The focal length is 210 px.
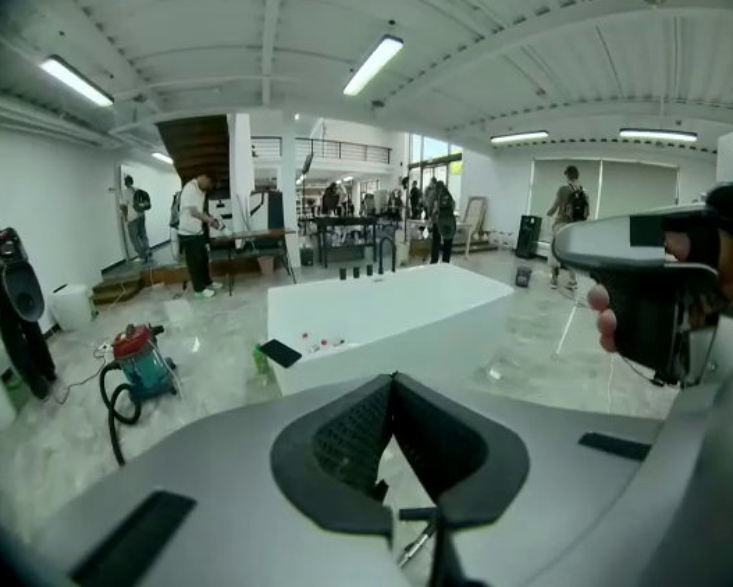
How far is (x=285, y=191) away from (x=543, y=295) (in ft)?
13.844

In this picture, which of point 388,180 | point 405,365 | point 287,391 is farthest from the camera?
point 388,180

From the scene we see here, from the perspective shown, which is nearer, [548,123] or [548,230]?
[548,123]

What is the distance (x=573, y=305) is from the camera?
6.623ft

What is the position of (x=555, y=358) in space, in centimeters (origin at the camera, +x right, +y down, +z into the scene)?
(152.7, 57.7, 131.1)

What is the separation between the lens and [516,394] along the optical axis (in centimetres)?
111.3

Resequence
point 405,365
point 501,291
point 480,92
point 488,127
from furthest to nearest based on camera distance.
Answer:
1. point 488,127
2. point 480,92
3. point 501,291
4. point 405,365

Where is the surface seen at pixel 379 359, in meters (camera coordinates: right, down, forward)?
(0.051, 0.288, 0.900)

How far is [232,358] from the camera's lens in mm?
1543

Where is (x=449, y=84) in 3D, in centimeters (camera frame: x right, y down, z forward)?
(107.0, -286.4, 192.8)

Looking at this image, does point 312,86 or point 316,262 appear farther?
point 316,262

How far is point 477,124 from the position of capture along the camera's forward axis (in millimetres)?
3015

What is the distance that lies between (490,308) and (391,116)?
391.8 centimetres

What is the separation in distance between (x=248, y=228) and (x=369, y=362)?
143.04 inches

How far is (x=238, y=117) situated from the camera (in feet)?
8.483

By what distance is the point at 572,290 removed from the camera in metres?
2.417

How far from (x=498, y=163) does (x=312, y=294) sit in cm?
600.4

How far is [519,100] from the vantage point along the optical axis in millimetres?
1890

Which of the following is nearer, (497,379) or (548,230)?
(497,379)

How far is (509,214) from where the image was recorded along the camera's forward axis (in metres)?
4.533

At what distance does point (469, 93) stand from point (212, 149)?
4.422m

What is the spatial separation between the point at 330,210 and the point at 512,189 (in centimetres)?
463.3

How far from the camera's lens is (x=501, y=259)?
13.160ft
